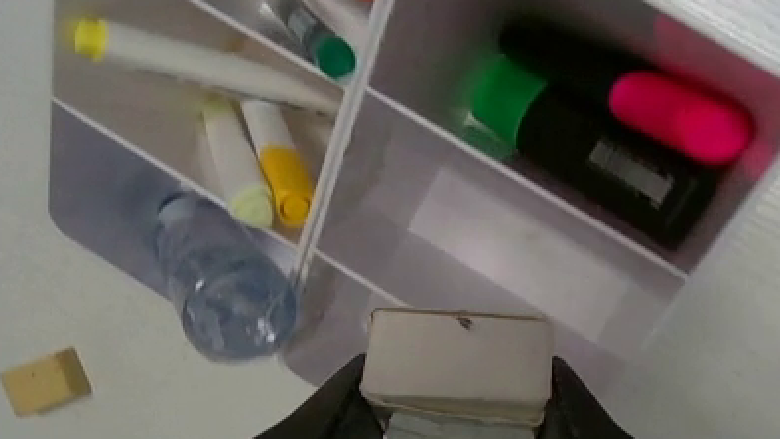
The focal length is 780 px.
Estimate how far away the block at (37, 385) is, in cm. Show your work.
True size ≈ 3.5 cm
Edges: (9, 397), (81, 369)
Apparent size = √((81 - 9)² + (397 - 369)²) = 77 px
Distance = focal length × true size / apparent size = 780 × 3.5 / 77 = 35.5 cm
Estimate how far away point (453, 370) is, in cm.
12.3
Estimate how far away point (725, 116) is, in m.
0.205
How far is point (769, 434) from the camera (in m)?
0.301
